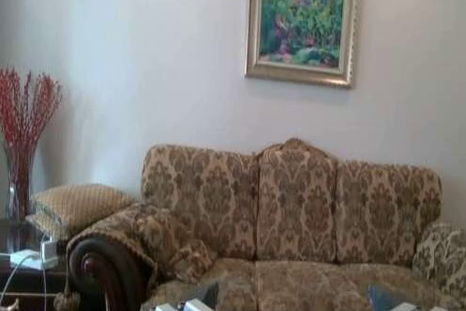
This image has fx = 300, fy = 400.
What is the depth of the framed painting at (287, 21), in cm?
223.0
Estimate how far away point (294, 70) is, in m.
2.250
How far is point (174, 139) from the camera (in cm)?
220.9
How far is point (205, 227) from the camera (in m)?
1.918
